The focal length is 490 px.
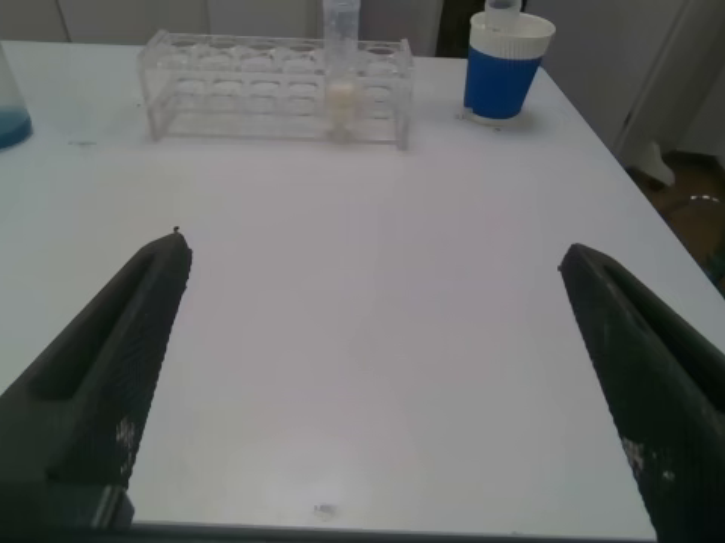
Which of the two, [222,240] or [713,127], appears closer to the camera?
[222,240]

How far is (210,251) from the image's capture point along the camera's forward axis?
337 mm

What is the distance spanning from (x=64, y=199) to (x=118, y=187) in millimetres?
41

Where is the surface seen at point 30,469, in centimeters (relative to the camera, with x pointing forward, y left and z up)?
(6.2, 4.4, -2.6)

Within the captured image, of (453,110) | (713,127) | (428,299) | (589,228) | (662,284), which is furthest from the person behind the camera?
(713,127)

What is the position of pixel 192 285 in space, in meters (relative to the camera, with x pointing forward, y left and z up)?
(0.311, 0.110, -0.009)

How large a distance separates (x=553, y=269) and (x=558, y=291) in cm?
2.3

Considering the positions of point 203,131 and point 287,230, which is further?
point 203,131

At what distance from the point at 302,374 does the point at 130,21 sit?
4.446ft

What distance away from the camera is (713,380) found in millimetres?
84

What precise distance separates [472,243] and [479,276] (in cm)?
3.6

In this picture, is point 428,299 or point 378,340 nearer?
point 378,340

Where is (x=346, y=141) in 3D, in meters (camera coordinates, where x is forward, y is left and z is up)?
(0.463, 0.015, 0.123)

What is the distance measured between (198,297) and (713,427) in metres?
0.277

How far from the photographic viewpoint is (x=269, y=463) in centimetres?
22.8

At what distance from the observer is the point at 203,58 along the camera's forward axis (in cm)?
43.5

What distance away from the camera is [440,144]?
470 mm

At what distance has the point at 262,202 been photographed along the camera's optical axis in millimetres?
384

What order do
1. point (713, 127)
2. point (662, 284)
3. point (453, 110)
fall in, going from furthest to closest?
point (713, 127) > point (453, 110) > point (662, 284)

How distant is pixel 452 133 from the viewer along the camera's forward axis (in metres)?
0.487

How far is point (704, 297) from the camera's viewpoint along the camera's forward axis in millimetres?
334

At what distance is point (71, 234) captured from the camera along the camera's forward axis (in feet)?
1.123

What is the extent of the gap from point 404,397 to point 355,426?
3.1 centimetres
